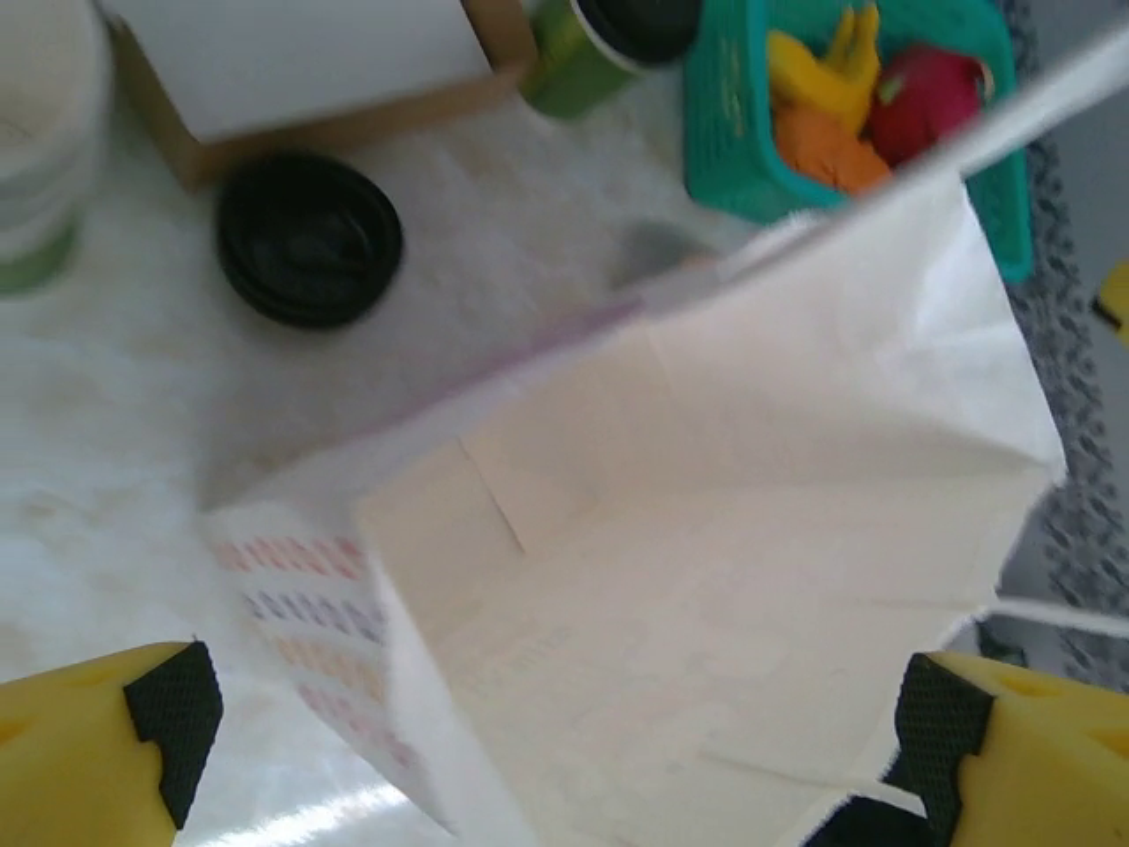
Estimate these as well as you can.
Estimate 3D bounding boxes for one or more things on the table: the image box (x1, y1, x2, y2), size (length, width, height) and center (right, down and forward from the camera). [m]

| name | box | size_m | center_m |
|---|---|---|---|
| black plastic lid | [217, 154, 404, 328] | [0.090, 0.085, 0.041] | [-0.133, -0.090, 0.355] |

